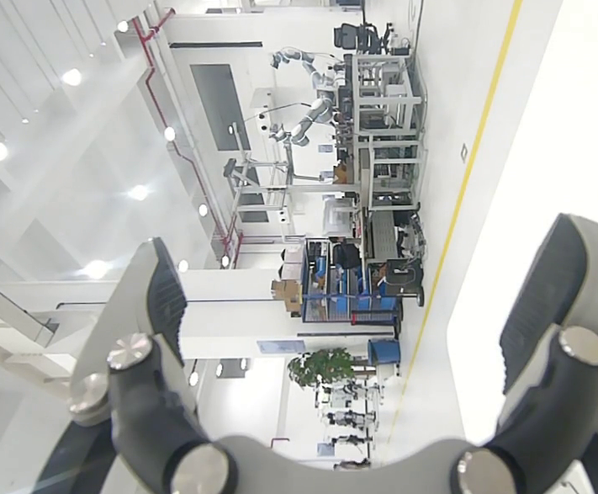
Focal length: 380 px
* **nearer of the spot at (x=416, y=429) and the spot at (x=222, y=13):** spot at (x=416, y=429)
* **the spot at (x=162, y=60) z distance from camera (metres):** 6.1
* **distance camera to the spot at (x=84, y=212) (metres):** 5.6
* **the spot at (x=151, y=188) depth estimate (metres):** 6.7
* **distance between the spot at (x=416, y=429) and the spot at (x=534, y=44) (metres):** 4.5
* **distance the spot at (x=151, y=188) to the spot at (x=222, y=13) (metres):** 3.2
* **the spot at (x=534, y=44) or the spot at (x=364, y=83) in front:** spot at (x=534, y=44)
